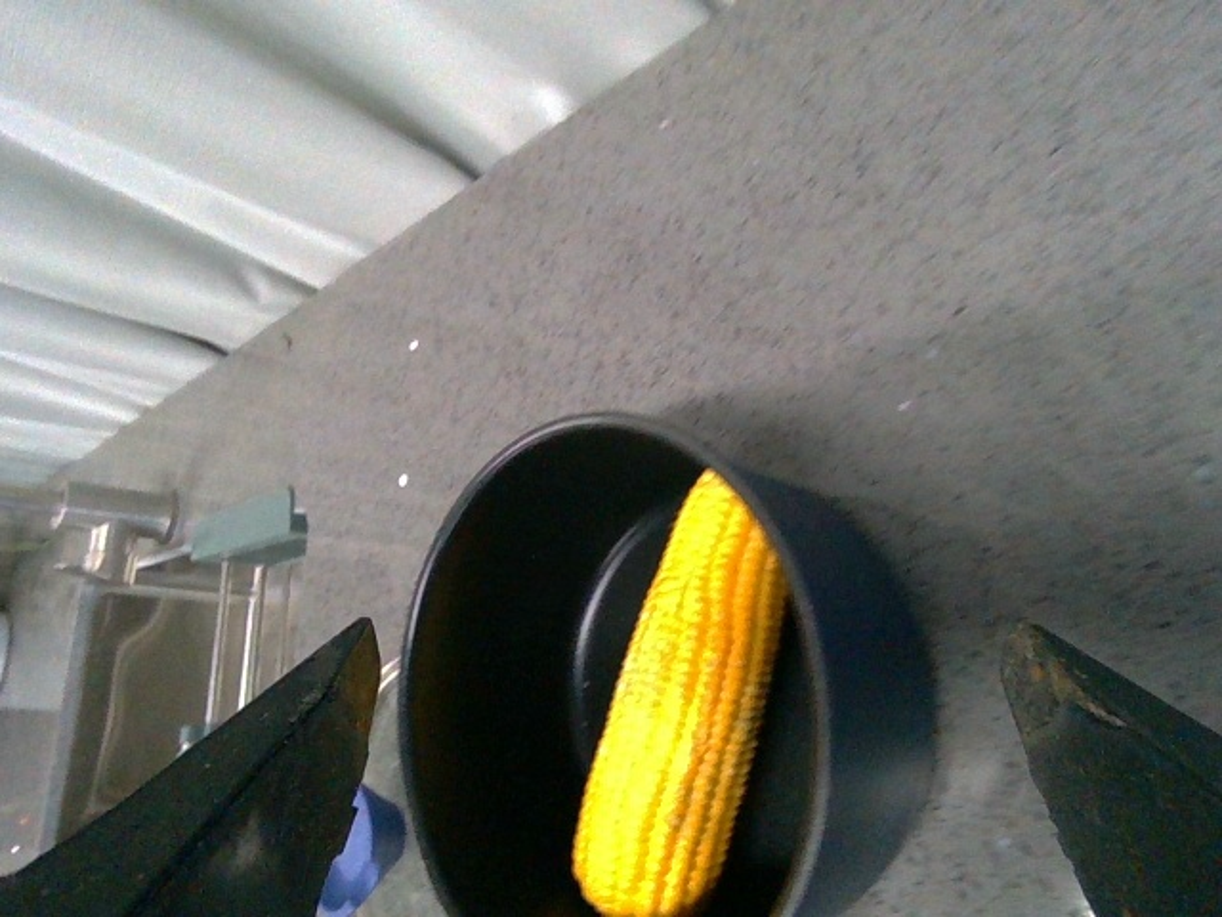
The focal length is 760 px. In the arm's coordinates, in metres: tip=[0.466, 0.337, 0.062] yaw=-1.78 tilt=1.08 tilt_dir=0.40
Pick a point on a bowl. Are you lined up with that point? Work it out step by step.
Bowl: pixel (541, 564)
Where the gripper would land if it went straight down: (1064, 670)
Offset right in the image: about -0.175 m
Offset up in the image: about 0.043 m
Image right, in the arm's axes = (cos(yaw), sin(yaw)) = (cos(-1.78), sin(-1.78)) = (-0.208, -0.978)
Image up, in the arm's axes = (-sin(yaw), cos(yaw)) = (0.978, -0.208)
Move = offset right * image right + offset up * image up = -0.175 * (-0.208, -0.978) + 0.043 * (0.978, -0.208) = (0.078, 0.162) m
Target = tip + move = (0.466, 0.337) + (0.078, 0.162) = (0.544, 0.499) m
Distance to move = sqrt(0.078^2 + 0.162^2) = 0.180 m
Lined up (within 0.02 m)? 0.180 >= 0.02, so no
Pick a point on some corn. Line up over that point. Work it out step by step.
Corn: pixel (676, 746)
Where the gripper would land if it went straight down: (1064, 670)
Offset right in the image: about -0.096 m
Offset up in the image: about -0.023 m
Image right, in the arm's axes = (cos(yaw), sin(yaw)) = (cos(-1.78), sin(-1.78)) = (-0.208, -0.978)
Image up, in the arm's axes = (-sin(yaw), cos(yaw)) = (0.978, -0.208)
Move = offset right * image right + offset up * image up = -0.096 * (-0.208, -0.978) + (-0.023) * (0.978, -0.208) = (-0.003, 0.099) m
Target = tip + move = (0.466, 0.337) + (-0.003, 0.099) = (0.463, 0.436) m
Distance to move = sqrt((-0.003)^2 + 0.099^2) = 0.099 m
Already lined up (within 0.02 m)? 0.099 >= 0.02, so no
